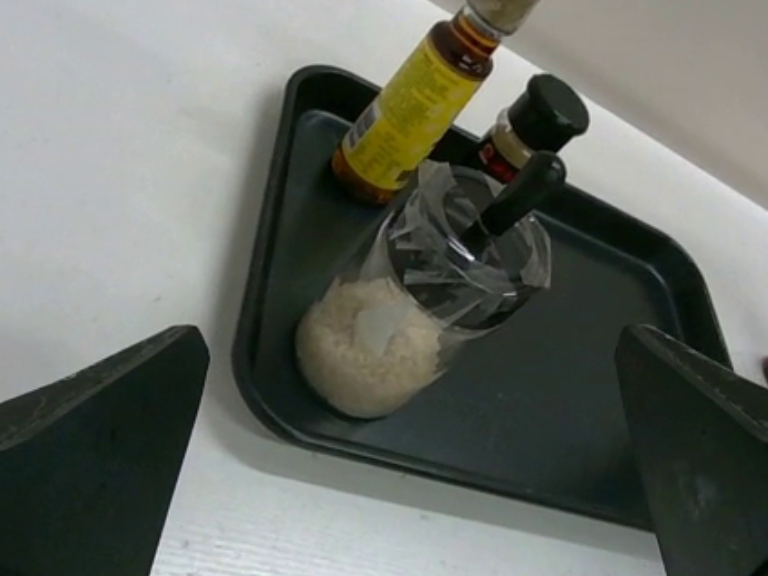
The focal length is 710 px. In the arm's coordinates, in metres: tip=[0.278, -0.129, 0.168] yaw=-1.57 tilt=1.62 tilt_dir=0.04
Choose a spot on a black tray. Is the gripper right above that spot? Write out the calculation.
Black tray: at (522, 421)
Where the gripper would land: (164, 563)
Offset right in the picture ≈ 0.164 m
Offset up in the picture ≈ 0.106 m
Picture right, in the arm's axes = (cos(yaw), sin(yaw)) = (cos(-1.57), sin(-1.57)) = (0.001, -1.000)
Picture up, in the arm's axes = (-sin(yaw), cos(yaw)) = (1.000, 0.001)
Move = offset right · picture right + offset up · picture up = 0.164 · (0.001, -1.000) + 0.106 · (1.000, 0.001) = (0.106, -0.164) m
Target = tip + move = (0.278, -0.129) + (0.106, -0.164) = (0.384, -0.293) m
Length of the move = √(0.106² + (-0.164)²) = 0.195 m
Lined up (within 0.02 m)? 0.195 ≥ 0.02, so no
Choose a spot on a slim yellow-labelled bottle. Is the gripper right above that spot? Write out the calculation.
Slim yellow-labelled bottle: at (397, 131)
Where the gripper would land: (164, 563)
Offset right in the picture ≈ 0.045 m
Offset up in the picture ≈ 0.209 m
Picture right, in the arm's axes = (cos(yaw), sin(yaw)) = (cos(-1.57), sin(-1.57)) = (0.001, -1.000)
Picture up, in the arm's axes = (-sin(yaw), cos(yaw)) = (1.000, 0.001)
Move = offset right · picture right + offset up · picture up = 0.045 · (0.001, -1.000) + 0.209 · (1.000, 0.001) = (0.209, -0.045) m
Target = tip + move = (0.278, -0.129) + (0.209, -0.045) = (0.487, -0.174) m
Length of the move = √(0.209² + (-0.045)²) = 0.214 m
Lined up (within 0.02 m)? 0.214 ≥ 0.02, so no
